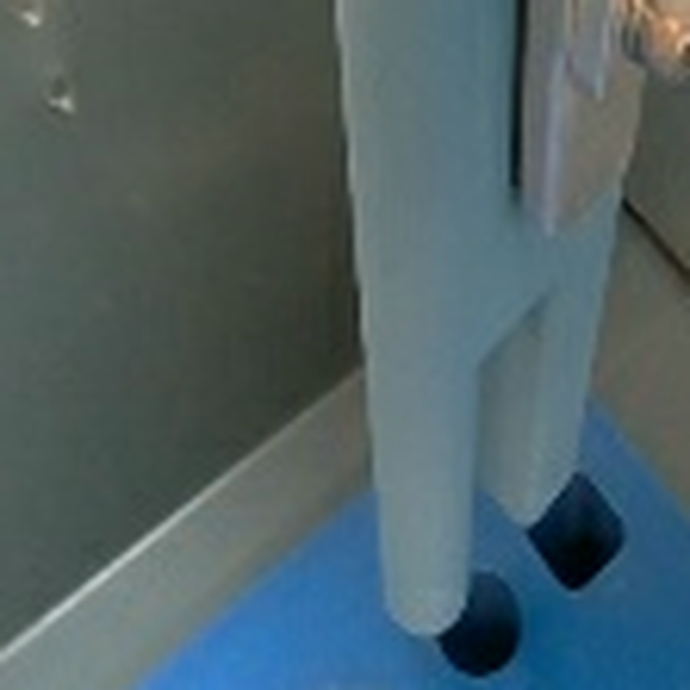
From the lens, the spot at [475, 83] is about 13 centimetres away.
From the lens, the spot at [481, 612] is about 27 centimetres away.
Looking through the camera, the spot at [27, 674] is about 32 centimetres away.
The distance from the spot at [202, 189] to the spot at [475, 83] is 19 centimetres.
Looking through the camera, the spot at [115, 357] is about 31 centimetres away.
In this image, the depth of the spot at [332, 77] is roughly 31 centimetres.
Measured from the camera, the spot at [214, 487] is 34 centimetres away.
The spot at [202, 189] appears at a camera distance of 30 centimetres.
